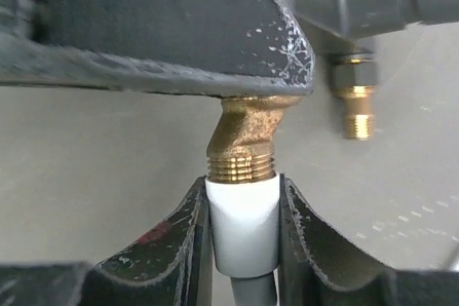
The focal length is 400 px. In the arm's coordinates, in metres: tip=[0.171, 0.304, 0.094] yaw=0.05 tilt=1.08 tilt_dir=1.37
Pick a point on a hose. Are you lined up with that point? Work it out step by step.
Hose: at (243, 227)
Where the gripper would land if lowered vertically: (250, 187)
Error right in the picture ≈ -0.022 m
Error up in the picture ≈ -0.011 m
Picture right, in the arm's axes = (cos(yaw), sin(yaw)) = (cos(0.05), sin(0.05)) = (0.999, 0.050)
Picture up, in the arm's axes = (-sin(yaw), cos(yaw)) = (-0.050, 0.999)
Move = error right * picture right + error up * picture up = -0.022 * (0.999, 0.050) + (-0.011) * (-0.050, 0.999) = (-0.021, -0.012) m
New position = tip + move = (0.171, 0.304) + (-0.021, -0.012) = (0.150, 0.292) m
Length of the move = sqrt((-0.021)^2 + (-0.012)^2) = 0.024 m
Lined up (within 0.02 m)? 0.024 >= 0.02, so no
